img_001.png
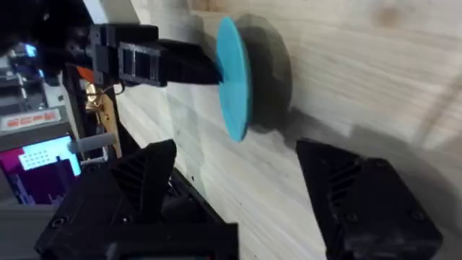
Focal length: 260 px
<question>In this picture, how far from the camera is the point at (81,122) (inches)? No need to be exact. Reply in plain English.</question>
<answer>Approximately 84 inches.</answer>
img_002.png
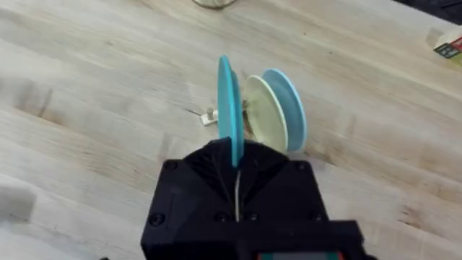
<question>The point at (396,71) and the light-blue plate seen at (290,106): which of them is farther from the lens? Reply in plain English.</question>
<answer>I think the point at (396,71).</answer>
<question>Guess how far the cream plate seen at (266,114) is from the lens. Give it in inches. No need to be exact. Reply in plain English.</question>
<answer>Depth: 13 inches.</answer>
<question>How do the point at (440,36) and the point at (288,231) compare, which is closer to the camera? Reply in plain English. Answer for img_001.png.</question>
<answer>The point at (440,36) is the nearer one.</answer>
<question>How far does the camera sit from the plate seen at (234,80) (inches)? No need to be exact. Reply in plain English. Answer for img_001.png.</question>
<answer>It's roughly 10 inches from the lens.</answer>
